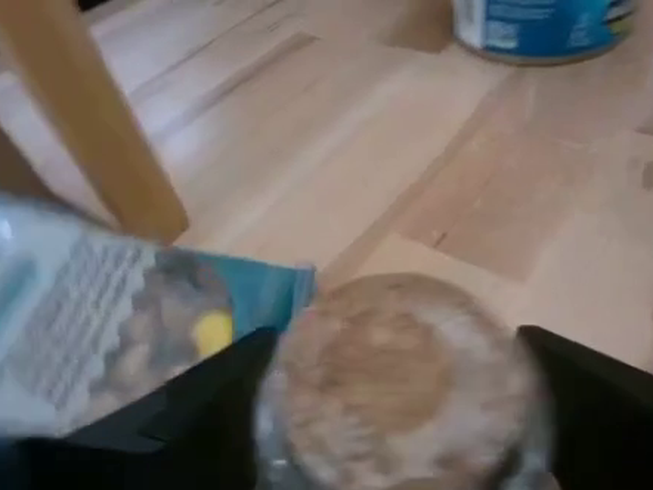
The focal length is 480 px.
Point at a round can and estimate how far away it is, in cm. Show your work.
Pixel: (526, 31)
Edge pixels: (455, 32), (628, 32)
Span in pixels = 628 − 455 = 173 px
Physical span ≈ 7.3 cm
Depth = focal length × physical span / span in pixels = 480 × 7.3 / 173 = 20.3 cm
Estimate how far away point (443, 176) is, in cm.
16.7
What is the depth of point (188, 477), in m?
0.064
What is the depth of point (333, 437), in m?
0.086
